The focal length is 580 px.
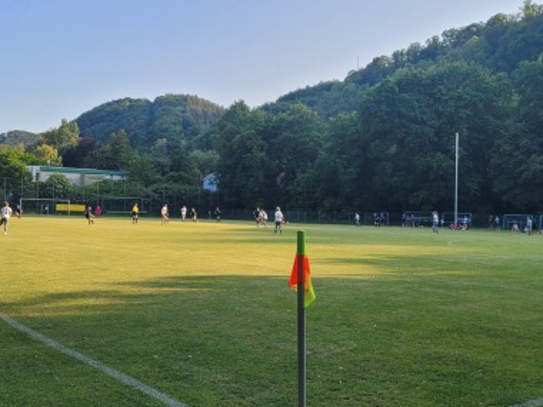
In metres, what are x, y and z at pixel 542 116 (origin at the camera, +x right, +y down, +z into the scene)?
(30.35, -9.74, 66.19)

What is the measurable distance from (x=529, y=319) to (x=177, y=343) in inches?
235

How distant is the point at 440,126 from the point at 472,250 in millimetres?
50755

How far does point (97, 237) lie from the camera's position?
31242 mm

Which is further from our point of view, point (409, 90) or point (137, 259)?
point (409, 90)

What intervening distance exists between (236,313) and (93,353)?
10.5 ft

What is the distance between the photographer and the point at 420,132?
242 ft

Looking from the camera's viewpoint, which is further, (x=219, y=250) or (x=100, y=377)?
(x=219, y=250)

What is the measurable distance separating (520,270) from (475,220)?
55.7m

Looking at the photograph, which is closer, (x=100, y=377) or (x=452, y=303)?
(x=100, y=377)

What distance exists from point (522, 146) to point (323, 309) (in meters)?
63.0

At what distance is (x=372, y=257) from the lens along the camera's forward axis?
21632mm

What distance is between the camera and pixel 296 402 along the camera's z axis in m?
5.58

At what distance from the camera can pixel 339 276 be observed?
1555cm

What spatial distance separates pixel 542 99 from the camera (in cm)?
6725

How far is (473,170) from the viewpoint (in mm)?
72574

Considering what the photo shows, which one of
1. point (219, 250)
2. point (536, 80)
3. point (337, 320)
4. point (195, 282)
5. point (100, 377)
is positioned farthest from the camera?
point (536, 80)

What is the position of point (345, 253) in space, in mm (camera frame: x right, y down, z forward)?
(2977, 2037, 23619)

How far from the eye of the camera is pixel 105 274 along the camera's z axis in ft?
48.8

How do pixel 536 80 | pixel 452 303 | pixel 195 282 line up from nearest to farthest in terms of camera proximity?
pixel 452 303 < pixel 195 282 < pixel 536 80

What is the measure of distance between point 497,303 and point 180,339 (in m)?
6.57

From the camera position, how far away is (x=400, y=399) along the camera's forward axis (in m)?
5.65

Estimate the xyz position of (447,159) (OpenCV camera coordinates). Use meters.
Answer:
(21.23, -5.29, 70.73)
